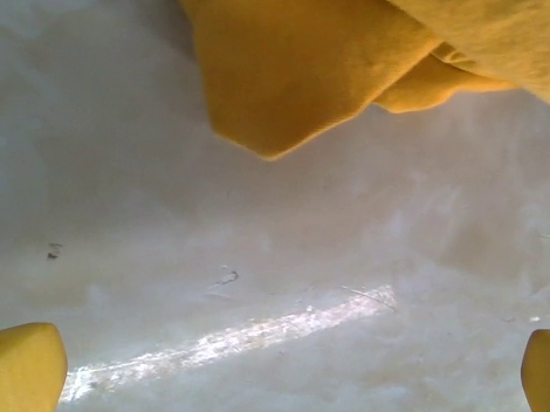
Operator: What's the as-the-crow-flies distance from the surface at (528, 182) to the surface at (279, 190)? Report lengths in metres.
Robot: 0.122
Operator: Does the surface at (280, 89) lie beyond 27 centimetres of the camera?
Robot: No
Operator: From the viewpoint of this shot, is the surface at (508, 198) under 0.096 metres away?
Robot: No
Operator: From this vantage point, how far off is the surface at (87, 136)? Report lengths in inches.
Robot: 5.6
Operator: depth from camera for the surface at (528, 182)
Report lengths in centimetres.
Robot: 20.6
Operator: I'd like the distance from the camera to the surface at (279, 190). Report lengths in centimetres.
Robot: 16.6
